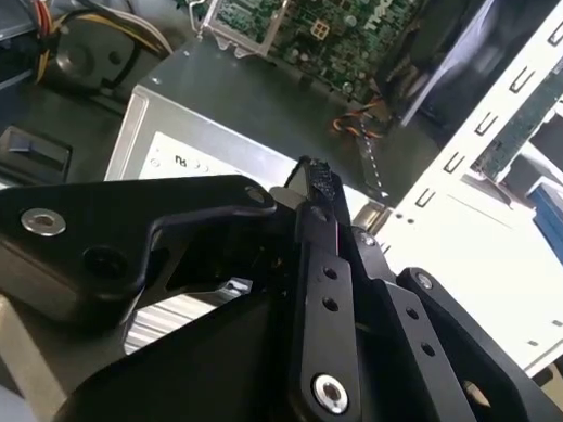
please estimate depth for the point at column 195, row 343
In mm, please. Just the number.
70
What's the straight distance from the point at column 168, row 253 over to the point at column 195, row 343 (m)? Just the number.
0.026
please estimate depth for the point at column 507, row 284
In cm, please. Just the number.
45.9
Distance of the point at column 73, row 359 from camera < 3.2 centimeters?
nope
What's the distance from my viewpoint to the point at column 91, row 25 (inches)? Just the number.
13.1
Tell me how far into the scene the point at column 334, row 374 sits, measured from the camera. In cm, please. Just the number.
6.6
